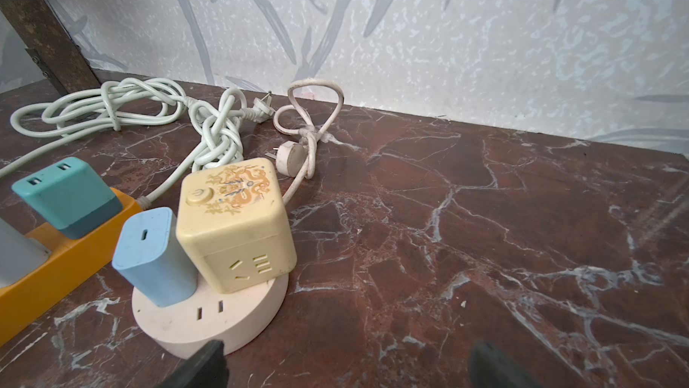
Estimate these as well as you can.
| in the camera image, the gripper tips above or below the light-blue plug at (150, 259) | Below. |
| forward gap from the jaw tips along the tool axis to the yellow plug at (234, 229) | 5.4 cm. |
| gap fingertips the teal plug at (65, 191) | 23.6 cm. |
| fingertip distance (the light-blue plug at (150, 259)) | 12.0 cm. |
